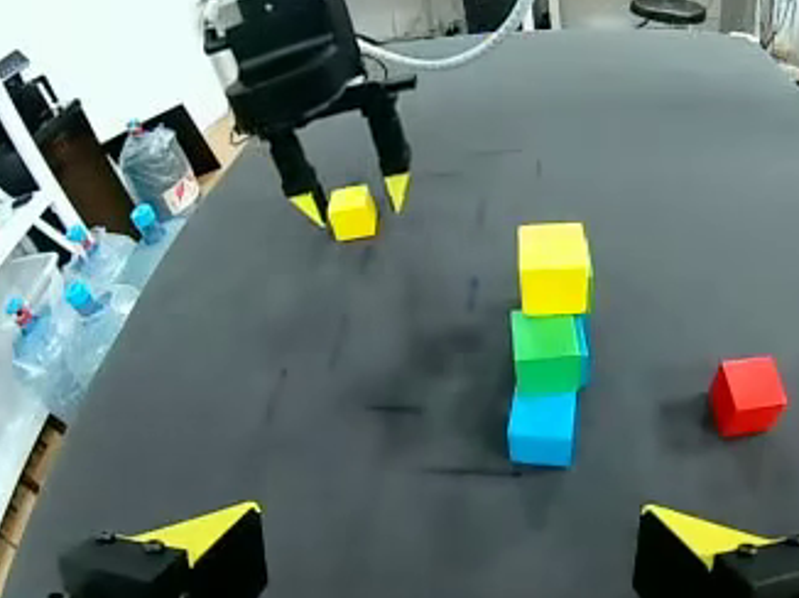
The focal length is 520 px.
For the green cube at (547,344), the width is 3.1 cm.
The blue cube at (540,435) sits 23.2 cm from the camera.
To grasp the blue cube at (540,435), the gripper must open about 3.1 cm.
